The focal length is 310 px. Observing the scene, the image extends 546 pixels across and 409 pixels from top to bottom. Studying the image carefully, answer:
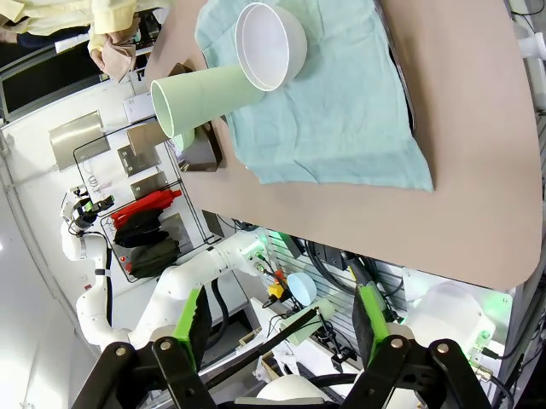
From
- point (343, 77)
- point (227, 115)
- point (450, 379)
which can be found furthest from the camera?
point (227, 115)

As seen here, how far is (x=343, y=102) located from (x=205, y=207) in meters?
0.825

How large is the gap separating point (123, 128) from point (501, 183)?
14.009ft

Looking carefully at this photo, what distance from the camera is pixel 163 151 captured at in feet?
13.413

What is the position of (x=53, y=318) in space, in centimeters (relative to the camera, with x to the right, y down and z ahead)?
(-254.6, 123.9, 278.8)

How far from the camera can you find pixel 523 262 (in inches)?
9.19

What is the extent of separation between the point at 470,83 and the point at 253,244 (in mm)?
966

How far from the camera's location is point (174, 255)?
4.293 m

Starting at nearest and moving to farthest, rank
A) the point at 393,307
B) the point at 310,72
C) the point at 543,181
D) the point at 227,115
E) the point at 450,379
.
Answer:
1. the point at 450,379
2. the point at 543,181
3. the point at 310,72
4. the point at 227,115
5. the point at 393,307

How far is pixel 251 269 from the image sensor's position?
3.773 ft

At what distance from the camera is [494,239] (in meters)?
0.257

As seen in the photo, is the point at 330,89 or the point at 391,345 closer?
the point at 391,345

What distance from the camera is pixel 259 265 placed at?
112.7cm

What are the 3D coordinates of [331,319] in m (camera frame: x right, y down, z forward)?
(0.184, 0.353, 0.961)

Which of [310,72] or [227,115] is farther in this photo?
[227,115]

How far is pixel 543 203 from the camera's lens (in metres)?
0.204

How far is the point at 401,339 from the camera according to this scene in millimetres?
101

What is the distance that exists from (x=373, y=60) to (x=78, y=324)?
4417mm

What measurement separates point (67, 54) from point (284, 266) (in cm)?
407.5

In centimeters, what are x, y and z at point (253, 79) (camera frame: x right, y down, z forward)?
(-2.8, -17.2, 38.5)

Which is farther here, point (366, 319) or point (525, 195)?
point (525, 195)

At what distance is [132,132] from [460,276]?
2.918 feet

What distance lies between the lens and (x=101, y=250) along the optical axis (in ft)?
3.485
